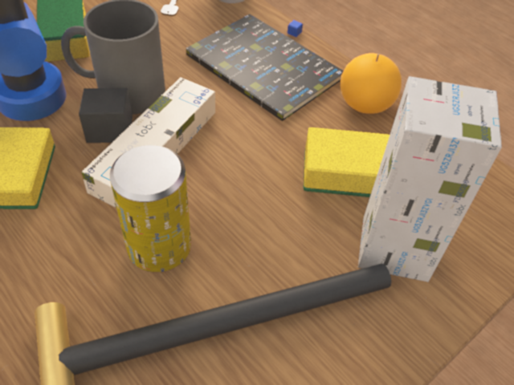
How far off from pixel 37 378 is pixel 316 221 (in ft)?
1.033

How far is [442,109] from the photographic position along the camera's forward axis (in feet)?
1.464

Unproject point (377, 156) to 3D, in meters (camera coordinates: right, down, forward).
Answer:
(0.134, -0.041, 0.631)

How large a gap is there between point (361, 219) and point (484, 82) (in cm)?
139.9

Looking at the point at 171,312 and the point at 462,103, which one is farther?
the point at 171,312

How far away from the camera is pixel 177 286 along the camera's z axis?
559mm

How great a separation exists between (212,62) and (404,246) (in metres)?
0.382

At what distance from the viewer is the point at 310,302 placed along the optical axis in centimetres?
53.2

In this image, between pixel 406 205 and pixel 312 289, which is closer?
pixel 406 205

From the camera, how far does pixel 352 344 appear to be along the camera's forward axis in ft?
1.734

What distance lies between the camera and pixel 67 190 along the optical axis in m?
0.630

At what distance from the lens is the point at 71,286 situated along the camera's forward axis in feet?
1.816

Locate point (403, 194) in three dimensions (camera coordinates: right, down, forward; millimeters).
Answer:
(126, 2, 484)

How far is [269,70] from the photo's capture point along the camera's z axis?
762 millimetres

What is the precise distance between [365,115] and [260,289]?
0.295 meters

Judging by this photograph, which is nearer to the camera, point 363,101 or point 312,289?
point 312,289

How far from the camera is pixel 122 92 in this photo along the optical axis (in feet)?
2.180

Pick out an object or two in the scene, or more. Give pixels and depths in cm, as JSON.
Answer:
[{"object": "hammer", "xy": [189, 327], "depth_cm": 50.5}, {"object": "sponge", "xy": [56, 24], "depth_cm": 76.1}]
